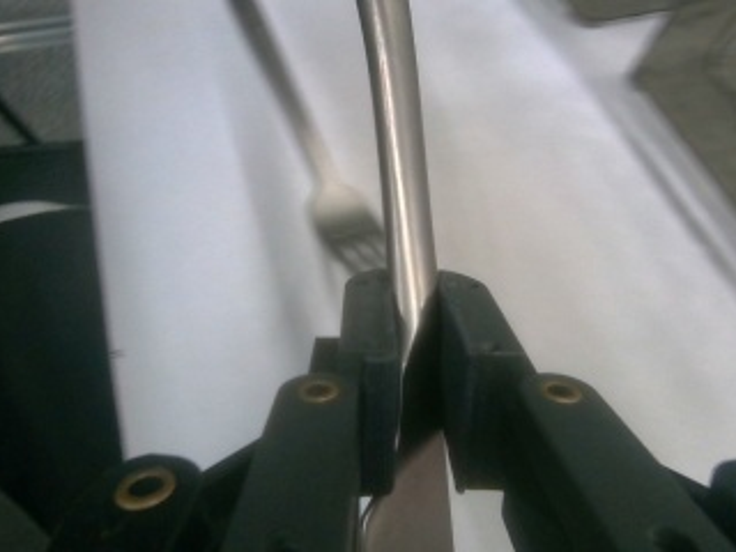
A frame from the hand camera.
Input: Along the viewing direction, how far away is point (649, 286), in centimeters? No need to be exact. Leave out the unit.
Output: 19
Input: farther from camera: point (332, 217) or point (587, 72)?
Output: point (587, 72)
Input: Does point (12, 60) or point (219, 309) sit farther from the camera?
Output: point (12, 60)
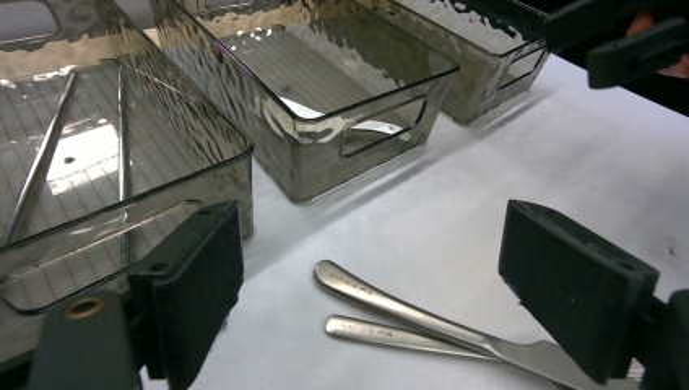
Input: Along the viewing direction, how far away is point (205, 203), in centimeters? No need to be exact. Leave out the unit.
Output: 18
Input: farther from camera: point (179, 311) or point (125, 155)?
Output: point (125, 155)
Input: Does point (254, 332) or point (174, 195) sit farther from the camera?
Output: point (254, 332)
